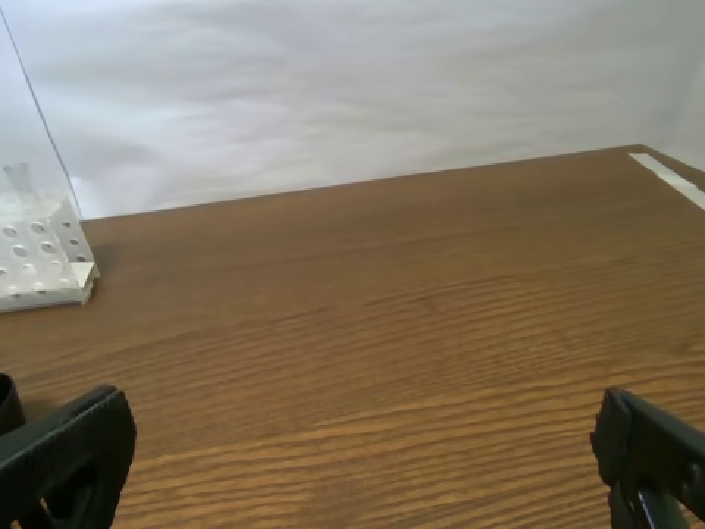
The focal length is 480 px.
Input: camera to the point at (670, 191) longer than camera to the point at (632, 102)? Return JSON.
Output: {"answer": false}
Input: camera to the point at (185, 475) longer than camera to the point at (94, 50)? Return JSON.
Output: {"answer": false}
Input: camera to the point at (636, 193) longer than camera to the point at (674, 108)? Return JSON.
Output: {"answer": false}
